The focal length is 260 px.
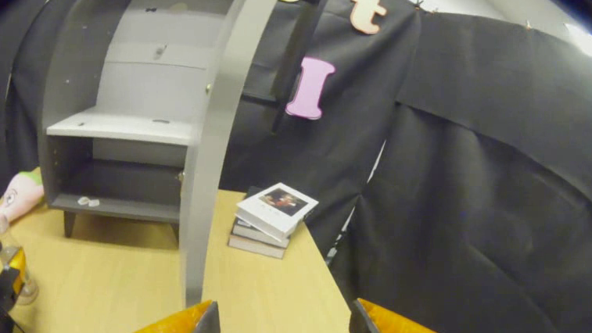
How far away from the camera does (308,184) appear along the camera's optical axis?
1.105 m

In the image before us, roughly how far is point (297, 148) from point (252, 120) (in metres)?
0.225

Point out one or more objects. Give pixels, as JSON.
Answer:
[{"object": "door", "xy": [219, 127]}]

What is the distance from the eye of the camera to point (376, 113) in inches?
40.19

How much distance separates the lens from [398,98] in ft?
3.304

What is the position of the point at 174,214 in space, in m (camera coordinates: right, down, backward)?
(-0.284, 0.118, -0.521)

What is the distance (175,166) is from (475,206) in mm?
988

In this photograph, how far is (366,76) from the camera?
37.83 inches

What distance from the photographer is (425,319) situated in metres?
0.673

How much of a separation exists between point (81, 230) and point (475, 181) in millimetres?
1176

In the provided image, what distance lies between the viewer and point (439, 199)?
0.778 metres

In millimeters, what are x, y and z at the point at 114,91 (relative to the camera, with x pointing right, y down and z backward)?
(-533, -291, -581)

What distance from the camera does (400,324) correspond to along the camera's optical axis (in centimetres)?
9.3

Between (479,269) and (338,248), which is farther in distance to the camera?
(338,248)

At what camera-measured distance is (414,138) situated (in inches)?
36.29

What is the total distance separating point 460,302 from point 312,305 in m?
0.536

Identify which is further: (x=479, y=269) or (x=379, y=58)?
(x=379, y=58)
